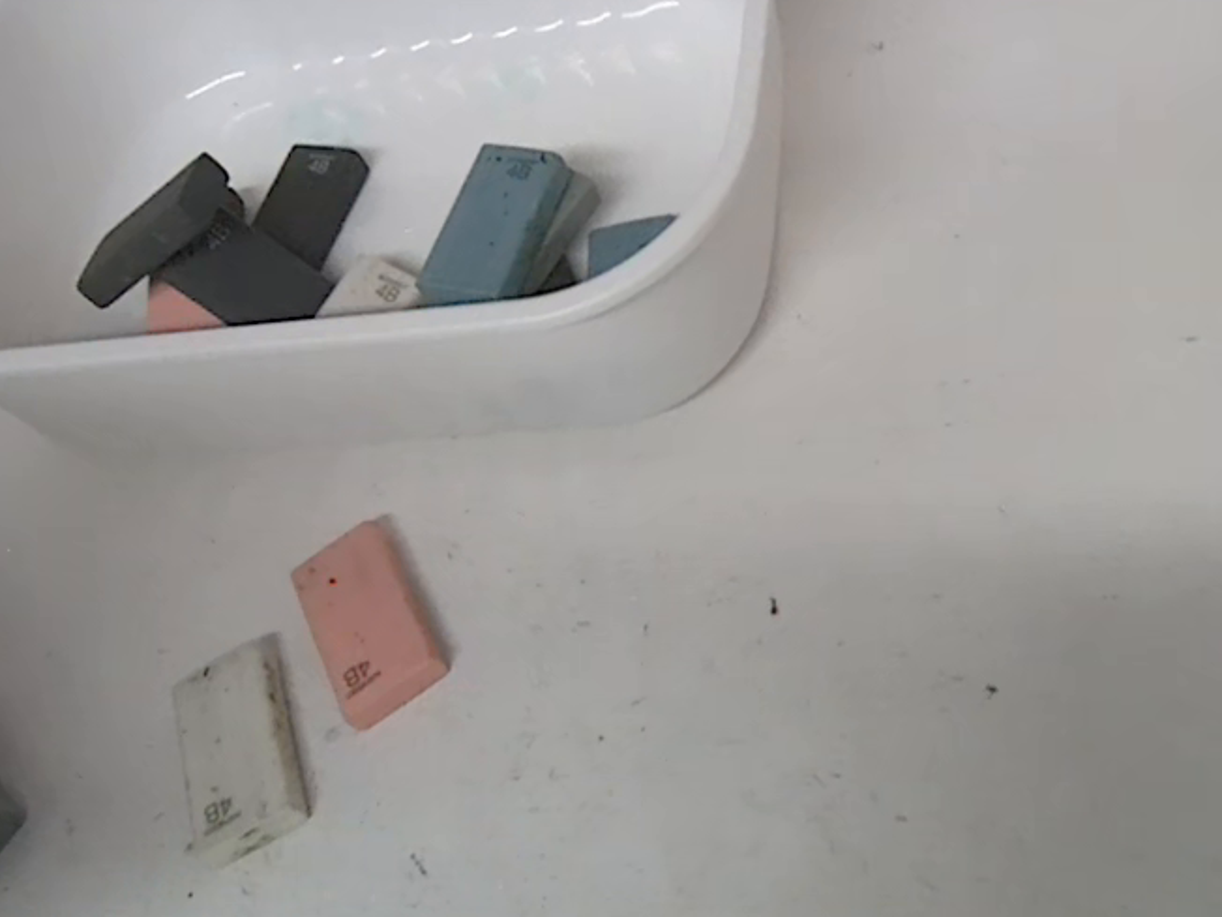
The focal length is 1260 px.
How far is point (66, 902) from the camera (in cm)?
30.4
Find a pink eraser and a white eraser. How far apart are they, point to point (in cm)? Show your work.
Pink eraser: pixel (353, 587), depth ≈ 31.3 cm
White eraser: pixel (229, 706), depth ≈ 30.7 cm
Gap across the image ≈ 3.9 cm
Depth gap = 31.3 − 30.7 = 0.6 cm
Distance = √(gap across the image² + depth gap²) = √(3.9² + 0.6²) = 3.9 cm
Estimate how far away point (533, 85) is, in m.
0.391
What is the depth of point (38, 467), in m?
0.375
